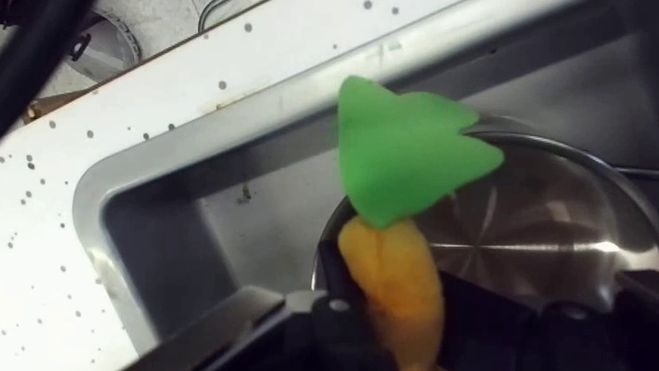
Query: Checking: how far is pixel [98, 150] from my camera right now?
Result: 10 in.
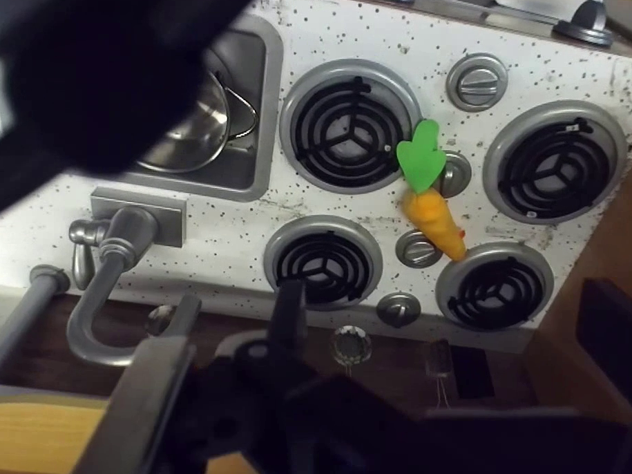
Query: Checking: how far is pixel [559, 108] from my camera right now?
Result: 17 in.
